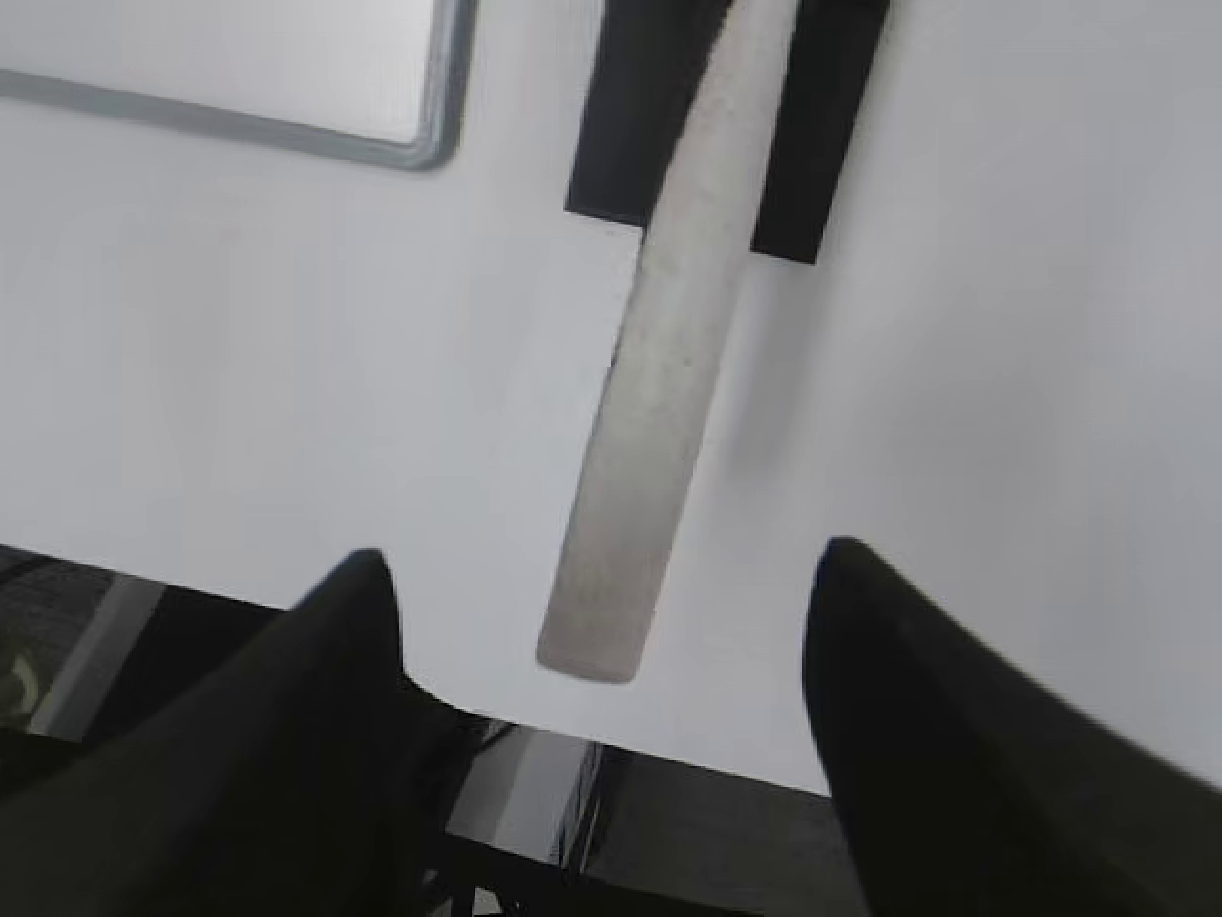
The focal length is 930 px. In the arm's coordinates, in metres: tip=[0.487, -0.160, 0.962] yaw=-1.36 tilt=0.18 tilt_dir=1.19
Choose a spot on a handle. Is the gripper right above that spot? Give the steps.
Handle: pixel (669, 363)
Spot straight below the gripper: (634, 503)
Offset right in the image: about 0.005 m
Offset up in the image: about 0.023 m
Image right, in the arm's axes = (cos(yaw), sin(yaw)) = (cos(-1.36), sin(-1.36)) = (0.209, -0.978)
Image up, in the arm's axes = (-sin(yaw), cos(yaw)) = (0.978, 0.209)
Move = offset right * image right + offset up * image up = 0.005 * (0.209, -0.978) + 0.023 * (0.978, 0.209) = (0.024, 0.000) m
New position = tip + move = (0.487, -0.160) + (0.024, 0.000) = (0.511, -0.160) m
Distance to move = sqrt(0.024^2 + 0.000^2) = 0.024 m
Lined up (within 0.02 m)? 0.024 >= 0.02, so no
